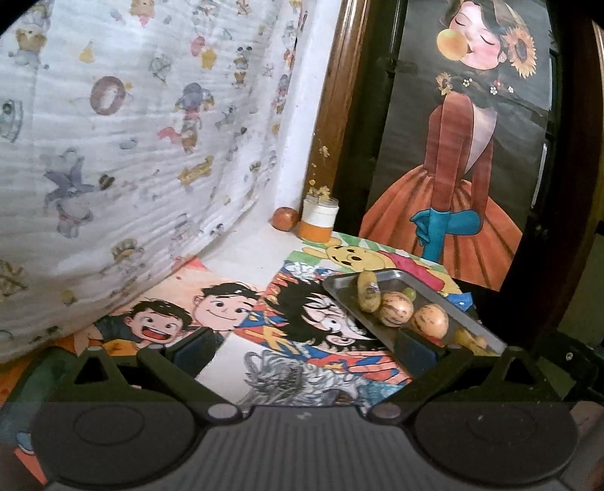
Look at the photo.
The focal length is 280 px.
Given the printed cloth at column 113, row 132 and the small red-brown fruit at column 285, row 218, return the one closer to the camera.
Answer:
The printed cloth, by the look of it.
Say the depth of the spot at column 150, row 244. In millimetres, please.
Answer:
273 millimetres from the camera.
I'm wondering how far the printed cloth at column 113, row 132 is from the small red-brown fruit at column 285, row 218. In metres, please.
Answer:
0.502 metres
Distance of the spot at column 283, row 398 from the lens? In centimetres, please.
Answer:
Around 22.5 centimetres.
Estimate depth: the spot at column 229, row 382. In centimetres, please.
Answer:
22.7 centimetres or so.
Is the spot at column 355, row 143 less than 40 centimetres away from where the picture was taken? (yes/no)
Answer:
no
